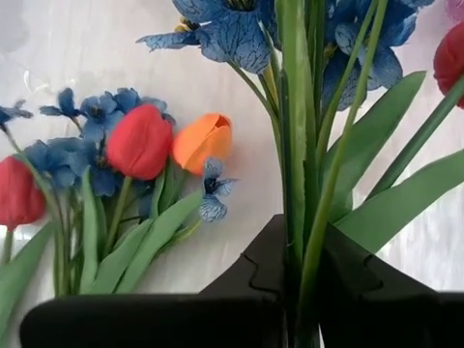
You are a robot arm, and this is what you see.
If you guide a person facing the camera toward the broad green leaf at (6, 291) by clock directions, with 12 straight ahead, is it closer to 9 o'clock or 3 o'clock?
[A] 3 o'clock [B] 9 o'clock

A

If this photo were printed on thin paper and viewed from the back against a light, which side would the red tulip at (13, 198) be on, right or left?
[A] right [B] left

A

